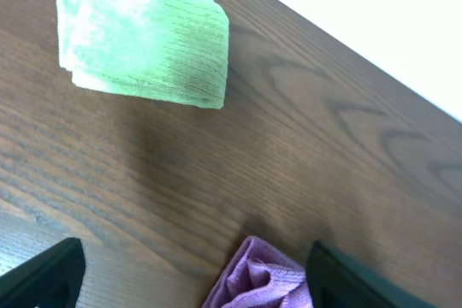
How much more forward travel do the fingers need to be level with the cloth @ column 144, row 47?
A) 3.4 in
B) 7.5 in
B
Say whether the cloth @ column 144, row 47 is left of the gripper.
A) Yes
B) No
A
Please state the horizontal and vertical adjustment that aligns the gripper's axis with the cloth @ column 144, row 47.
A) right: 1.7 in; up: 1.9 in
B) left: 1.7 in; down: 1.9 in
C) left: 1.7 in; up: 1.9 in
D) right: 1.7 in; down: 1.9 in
C
